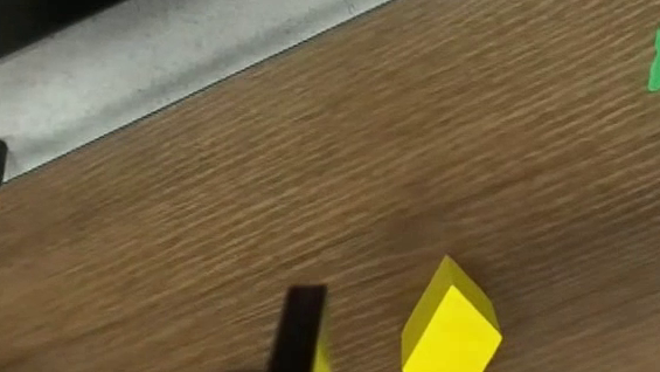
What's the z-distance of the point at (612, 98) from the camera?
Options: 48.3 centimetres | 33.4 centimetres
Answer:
33.4 centimetres
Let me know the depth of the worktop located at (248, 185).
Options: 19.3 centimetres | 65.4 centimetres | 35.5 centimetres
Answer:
35.5 centimetres
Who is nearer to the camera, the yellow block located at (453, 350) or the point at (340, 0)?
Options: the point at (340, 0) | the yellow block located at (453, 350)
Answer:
the yellow block located at (453, 350)
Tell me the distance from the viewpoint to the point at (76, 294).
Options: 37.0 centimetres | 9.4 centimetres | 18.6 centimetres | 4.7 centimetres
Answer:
37.0 centimetres
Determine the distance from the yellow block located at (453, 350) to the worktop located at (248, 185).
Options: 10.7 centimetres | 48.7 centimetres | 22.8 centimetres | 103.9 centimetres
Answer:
10.7 centimetres
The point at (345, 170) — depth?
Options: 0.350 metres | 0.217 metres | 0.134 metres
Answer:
0.350 metres
